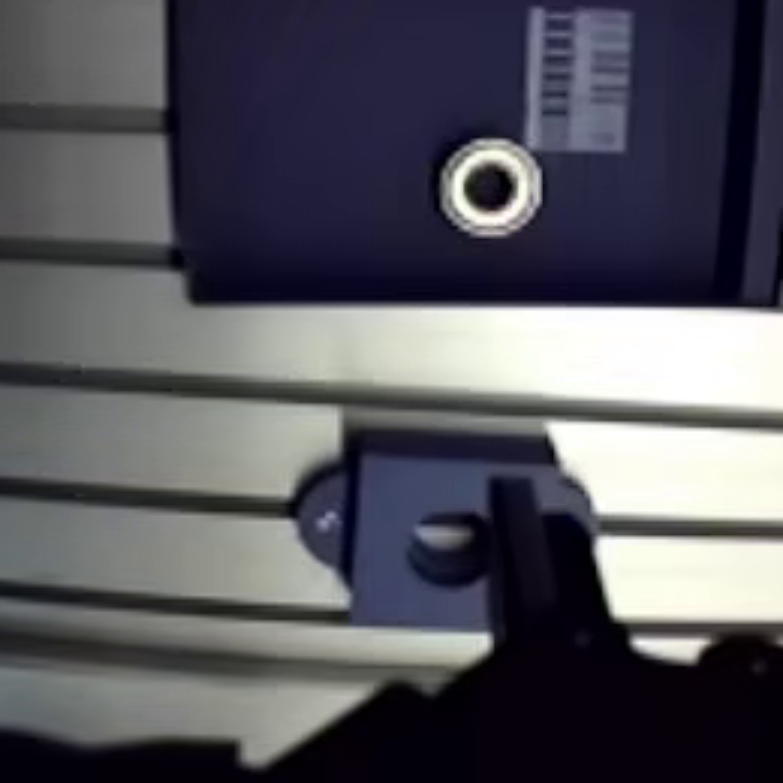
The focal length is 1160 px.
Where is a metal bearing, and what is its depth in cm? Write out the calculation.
Position in the image: (489, 188)
Opposite edges: (441, 188), (540, 188)
Size in the image = 540 - 441 = 99 px
Physical size ≈ 3.4 cm
Depth = focal length * physical size / size in the image = 1160 * 3.4 / 99 = 39.8 cm
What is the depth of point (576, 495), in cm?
44.9
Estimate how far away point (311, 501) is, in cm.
44.3
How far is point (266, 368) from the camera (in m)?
0.432
